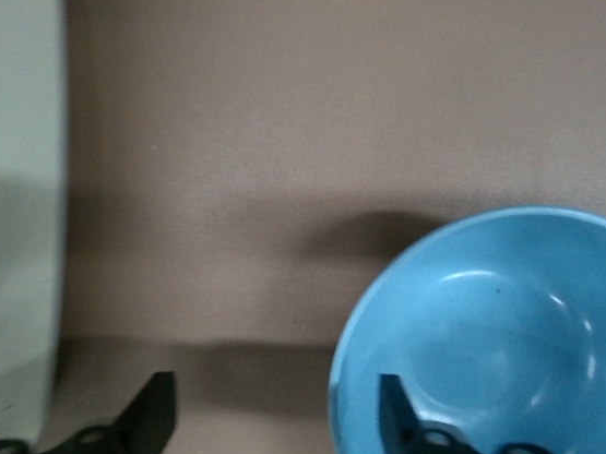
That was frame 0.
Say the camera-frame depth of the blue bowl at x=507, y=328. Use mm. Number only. 180
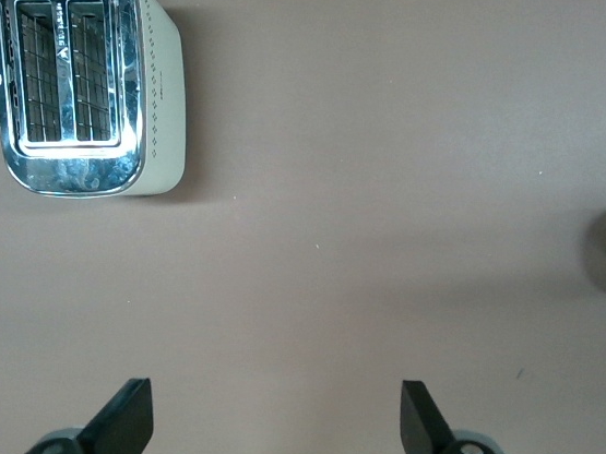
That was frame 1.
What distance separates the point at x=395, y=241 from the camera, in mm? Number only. 625
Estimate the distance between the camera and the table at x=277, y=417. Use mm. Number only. 649
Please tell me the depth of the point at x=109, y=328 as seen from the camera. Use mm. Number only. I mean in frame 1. 637
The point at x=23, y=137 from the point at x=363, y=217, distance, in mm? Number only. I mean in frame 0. 134
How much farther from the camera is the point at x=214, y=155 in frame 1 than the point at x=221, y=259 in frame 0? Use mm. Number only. 421
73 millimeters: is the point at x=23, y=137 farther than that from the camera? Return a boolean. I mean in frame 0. true
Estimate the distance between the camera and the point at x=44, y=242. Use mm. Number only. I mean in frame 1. 627
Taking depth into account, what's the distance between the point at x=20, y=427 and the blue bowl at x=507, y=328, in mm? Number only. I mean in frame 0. 197
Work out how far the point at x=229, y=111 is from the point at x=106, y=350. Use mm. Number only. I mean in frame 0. 125
